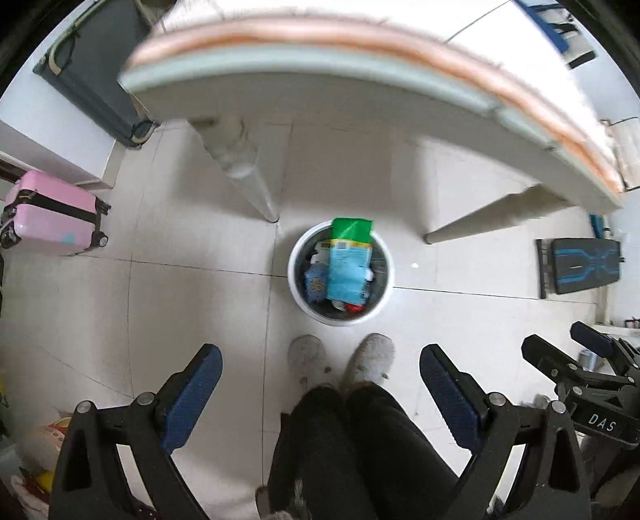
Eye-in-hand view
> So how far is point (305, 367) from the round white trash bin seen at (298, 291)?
12.9 inches.
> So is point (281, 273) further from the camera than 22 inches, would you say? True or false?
True.
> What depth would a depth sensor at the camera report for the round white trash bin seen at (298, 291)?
23.2 inches.
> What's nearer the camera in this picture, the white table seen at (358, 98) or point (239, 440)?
The white table seen at (358, 98).
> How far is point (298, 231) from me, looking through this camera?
33.9 inches.
